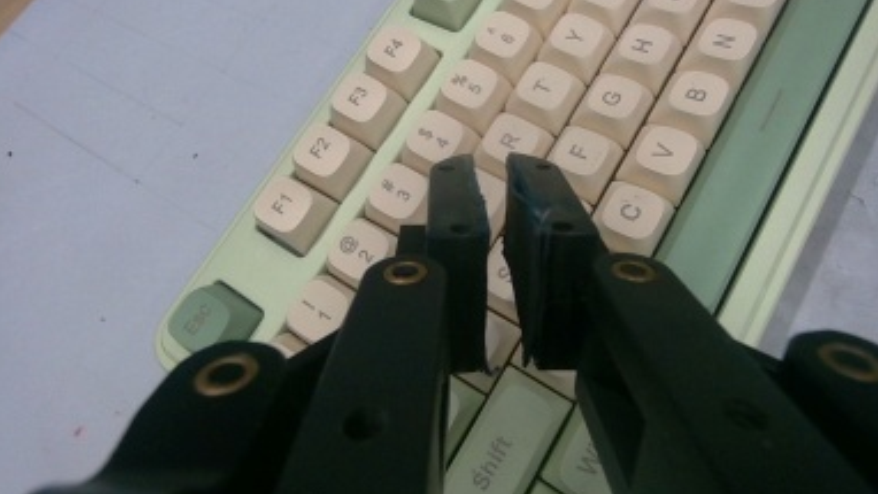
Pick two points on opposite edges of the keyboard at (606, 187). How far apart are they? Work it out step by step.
True span ≈ 13.8 cm
Endpoints: (350, 64), (787, 275)
Apparent span = √((787 - 350)² + (275 - 64)²) = 485 px
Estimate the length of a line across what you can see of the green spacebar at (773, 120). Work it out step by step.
True span ≈ 1.7 cm
Endpoints: (736, 102), (800, 134)
Apparent span = √((800 - 736)² + (134 - 102)²) = 72 px
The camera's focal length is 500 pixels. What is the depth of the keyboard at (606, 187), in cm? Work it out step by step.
Depth = focal length × true span / apparent span = 500 × 13.8 / 485 = 14.2 cm
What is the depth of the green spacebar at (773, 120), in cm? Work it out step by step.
Depth = focal length × true span / apparent span = 500 × 1.7 / 72 = 11.8 cm
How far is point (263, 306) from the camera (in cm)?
14.0
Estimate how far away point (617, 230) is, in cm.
12.3
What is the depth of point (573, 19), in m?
0.146
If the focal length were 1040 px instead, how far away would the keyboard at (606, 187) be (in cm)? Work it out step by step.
Depth = focal length × true span / apparent span = 1040 × 13.8 / 485 = 29.6 cm
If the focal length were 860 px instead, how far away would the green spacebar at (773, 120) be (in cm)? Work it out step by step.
Depth = focal length × true span / apparent span = 860 × 1.7 / 72 = 20.3 cm
